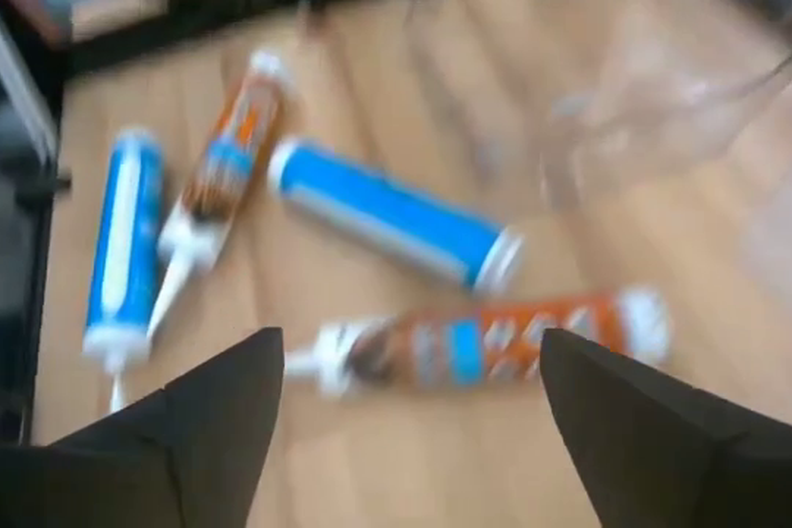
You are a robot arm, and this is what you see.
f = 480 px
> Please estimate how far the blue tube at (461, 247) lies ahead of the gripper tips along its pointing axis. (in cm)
Along where the gripper points, the separation between its tips and the blue tube at (461, 247) is 22.6 centimeters.
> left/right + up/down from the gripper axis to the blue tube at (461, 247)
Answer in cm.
In gripper coordinates, pointing the fingers straight at the blue tube at (461, 247) calls for a shift of 5.2 centimeters to the right and 5.0 centimeters down.
